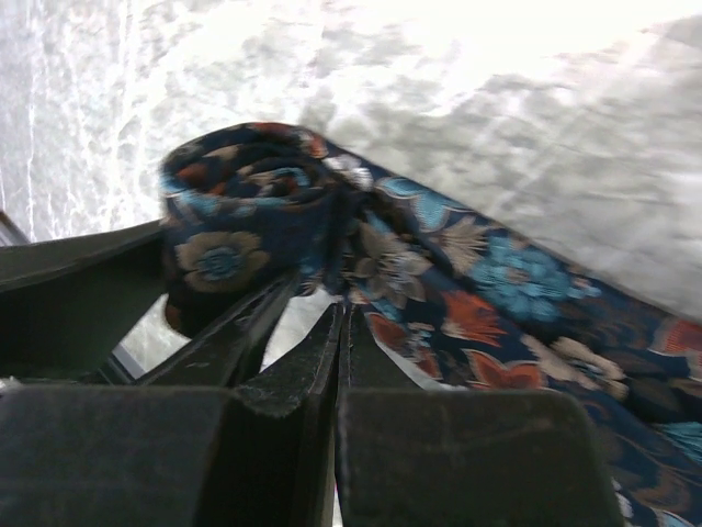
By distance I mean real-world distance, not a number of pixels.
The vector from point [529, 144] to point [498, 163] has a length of 1.1 cm.
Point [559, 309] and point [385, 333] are 6.7 cm apart.
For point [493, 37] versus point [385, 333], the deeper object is point [385, 333].
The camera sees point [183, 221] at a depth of 12.5 cm.
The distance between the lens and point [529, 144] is 12.8 cm.
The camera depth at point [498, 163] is 13.6 cm.
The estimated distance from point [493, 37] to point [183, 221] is 10.5 cm.
